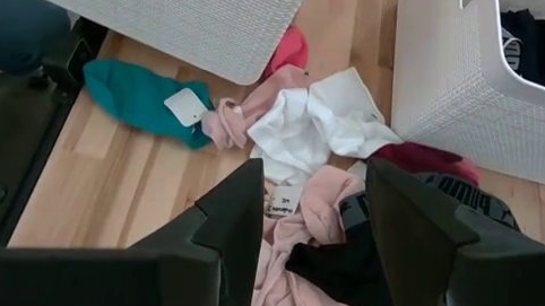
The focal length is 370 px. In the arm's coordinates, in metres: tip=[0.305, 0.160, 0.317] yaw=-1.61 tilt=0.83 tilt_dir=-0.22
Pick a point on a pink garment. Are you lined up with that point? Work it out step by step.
Pink garment: pixel (228, 121)
Spot straight below the gripper: (229, 257)
Gap right in the picture: about -0.012 m
Gap up in the picture: about 0.135 m
Picture right, in the arm's axes = (cos(yaw), sin(yaw)) = (cos(-1.61), sin(-1.61)) = (-0.039, -0.999)
Picture up, in the arm's axes = (-sin(yaw), cos(yaw)) = (0.999, -0.039)
Move = gap right * picture right + gap up * picture up = -0.012 * (-0.039, -0.999) + 0.135 * (0.999, -0.039) = (0.135, 0.007) m
New position = tip + move = (0.305, 0.160) + (0.135, 0.007) = (0.440, 0.167) m
Distance to move = sqrt(0.135^2 + 0.007^2) = 0.135 m
Lined up (within 0.02 m)? 0.135 >= 0.02, so no
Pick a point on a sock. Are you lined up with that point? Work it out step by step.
Sock: pixel (130, 92)
Spot straight below the gripper: (229, 257)
Gap right in the picture: about -0.126 m
Gap up in the picture: about 0.172 m
Picture right, in the arm's axes = (cos(yaw), sin(yaw)) = (cos(-1.61), sin(-1.61)) = (-0.039, -0.999)
Picture up, in the arm's axes = (-sin(yaw), cos(yaw)) = (0.999, -0.039)
Move = gap right * picture right + gap up * picture up = -0.126 * (-0.039, -0.999) + 0.172 * (0.999, -0.039) = (0.177, 0.119) m
New position = tip + move = (0.305, 0.160) + (0.177, 0.119) = (0.482, 0.279) m
Distance to move = sqrt(0.177^2 + 0.119^2) = 0.213 m
Lined up (within 0.02 m)? 0.213 >= 0.02, so no
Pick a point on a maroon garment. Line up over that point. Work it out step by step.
Maroon garment: pixel (416, 157)
Spot straight below the gripper: (229, 257)
Gap right in the picture: about 0.218 m
Gap up in the picture: about 0.115 m
Picture right, in the arm's axes = (cos(yaw), sin(yaw)) = (cos(-1.61), sin(-1.61)) = (-0.039, -0.999)
Picture up, in the arm's axes = (-sin(yaw), cos(yaw)) = (0.999, -0.039)
Move = gap right * picture right + gap up * picture up = 0.218 * (-0.039, -0.999) + 0.115 * (0.999, -0.039) = (0.106, -0.222) m
New position = tip + move = (0.305, 0.160) + (0.106, -0.222) = (0.411, -0.062) m
Distance to move = sqrt(0.106^2 + (-0.222)^2) = 0.246 m
Already lined up (within 0.02 m)? 0.246 >= 0.02, so no
